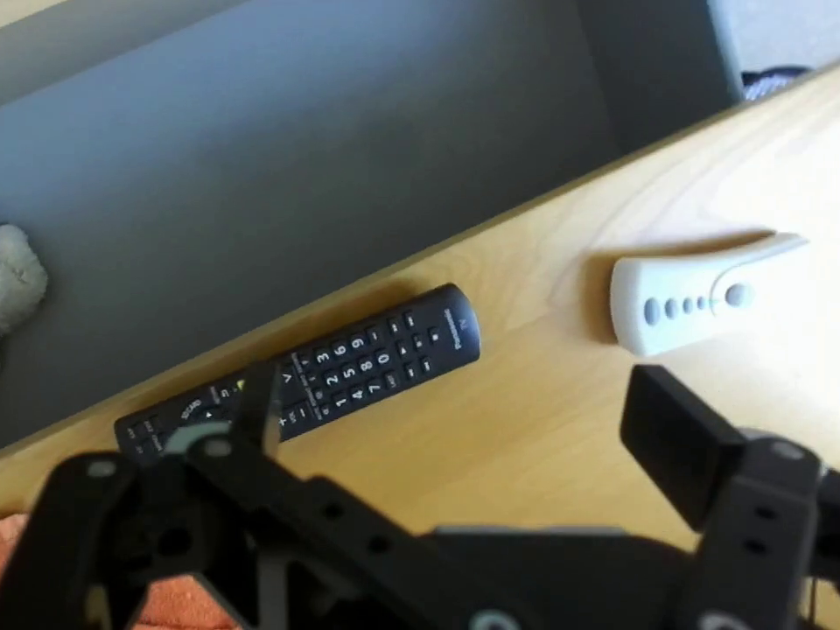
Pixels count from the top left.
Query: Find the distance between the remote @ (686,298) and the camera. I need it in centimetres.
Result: 37.5 centimetres.
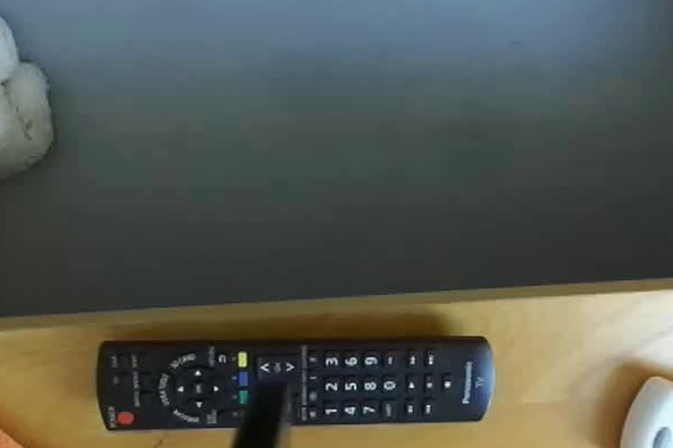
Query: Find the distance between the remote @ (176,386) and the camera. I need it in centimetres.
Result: 44.0 centimetres.
